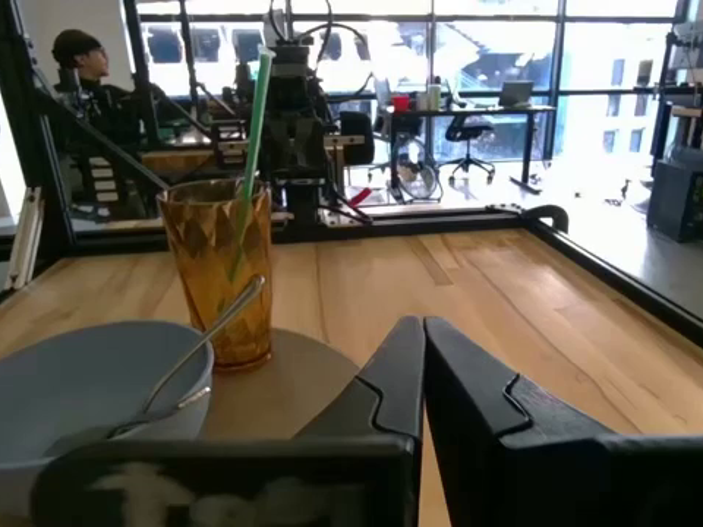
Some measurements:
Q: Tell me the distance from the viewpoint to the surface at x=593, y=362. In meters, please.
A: 0.417 metres
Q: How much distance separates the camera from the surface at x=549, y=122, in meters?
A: 4.798 metres
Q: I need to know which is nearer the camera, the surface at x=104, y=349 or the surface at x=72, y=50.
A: the surface at x=104, y=349
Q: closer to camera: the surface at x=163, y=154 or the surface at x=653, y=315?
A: the surface at x=653, y=315
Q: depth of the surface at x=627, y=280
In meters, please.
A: 0.541 metres
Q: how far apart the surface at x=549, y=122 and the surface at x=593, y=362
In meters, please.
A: 5.000 metres
